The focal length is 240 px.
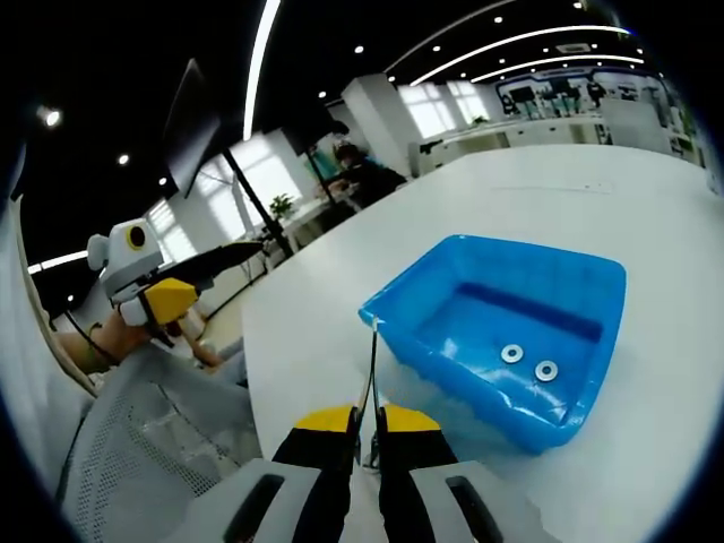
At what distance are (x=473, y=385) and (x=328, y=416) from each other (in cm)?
6.7

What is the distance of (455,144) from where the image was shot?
8.015ft

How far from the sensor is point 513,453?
0.091m

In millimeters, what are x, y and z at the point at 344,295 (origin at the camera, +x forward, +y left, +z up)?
(342, 30, -9)

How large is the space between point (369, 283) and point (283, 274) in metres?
0.350

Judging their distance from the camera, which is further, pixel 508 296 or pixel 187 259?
pixel 187 259

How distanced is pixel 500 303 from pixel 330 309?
0.219 meters

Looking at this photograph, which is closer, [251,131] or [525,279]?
[525,279]

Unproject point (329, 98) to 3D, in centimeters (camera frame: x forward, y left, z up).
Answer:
(346.8, 68.2, 367.1)

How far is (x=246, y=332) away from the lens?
409 mm

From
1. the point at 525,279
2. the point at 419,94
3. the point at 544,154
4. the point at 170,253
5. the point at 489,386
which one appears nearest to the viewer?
the point at 489,386

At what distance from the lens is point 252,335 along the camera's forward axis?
380 millimetres

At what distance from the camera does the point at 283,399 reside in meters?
0.216

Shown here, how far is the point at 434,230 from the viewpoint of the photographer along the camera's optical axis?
0.383m

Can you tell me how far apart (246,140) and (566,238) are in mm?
4675

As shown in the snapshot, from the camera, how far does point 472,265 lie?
0.206 m

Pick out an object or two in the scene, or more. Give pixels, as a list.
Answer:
- tweezers [372,379]

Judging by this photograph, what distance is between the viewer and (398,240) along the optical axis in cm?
41.9
